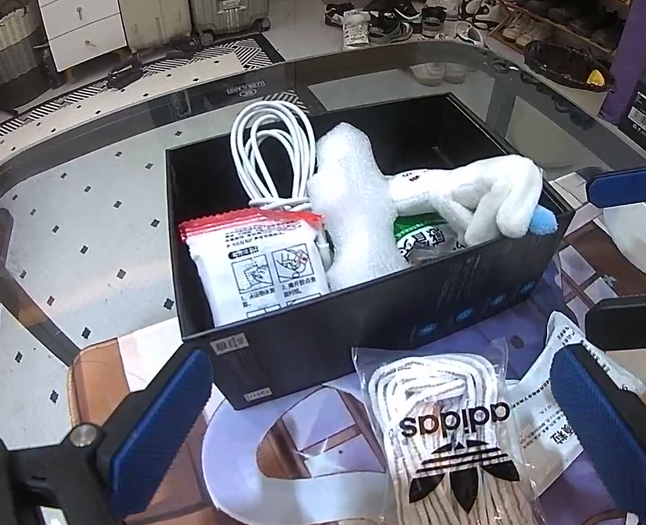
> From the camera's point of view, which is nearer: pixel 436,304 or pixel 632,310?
Pretty sure it's pixel 632,310.
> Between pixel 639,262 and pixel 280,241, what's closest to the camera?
The nearer one is pixel 280,241.
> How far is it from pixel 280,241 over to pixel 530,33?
Around 72.0 inches.
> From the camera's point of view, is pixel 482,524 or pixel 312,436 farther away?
pixel 312,436
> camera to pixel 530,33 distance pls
55.0 inches from the camera.
